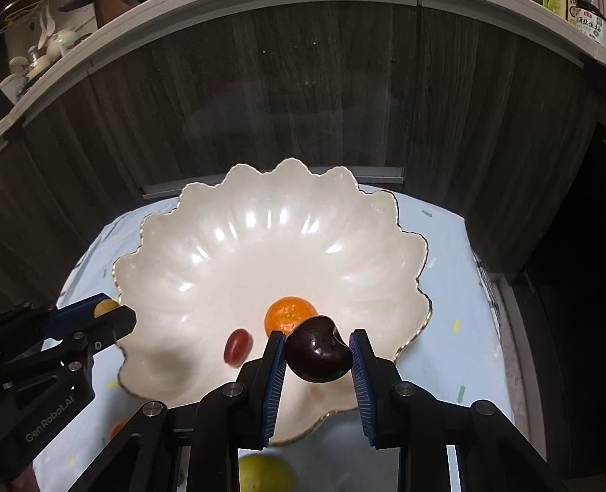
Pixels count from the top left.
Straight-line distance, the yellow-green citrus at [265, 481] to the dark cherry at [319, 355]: 0.11 meters.
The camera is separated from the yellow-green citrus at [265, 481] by 0.12 meters.
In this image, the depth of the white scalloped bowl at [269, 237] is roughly 0.31 meters.
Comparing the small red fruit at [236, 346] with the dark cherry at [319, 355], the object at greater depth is the small red fruit.
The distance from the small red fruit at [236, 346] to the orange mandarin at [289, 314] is 0.05 meters.
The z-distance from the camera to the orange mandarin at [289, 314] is 0.21 meters.
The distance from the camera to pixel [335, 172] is 0.28 meters.
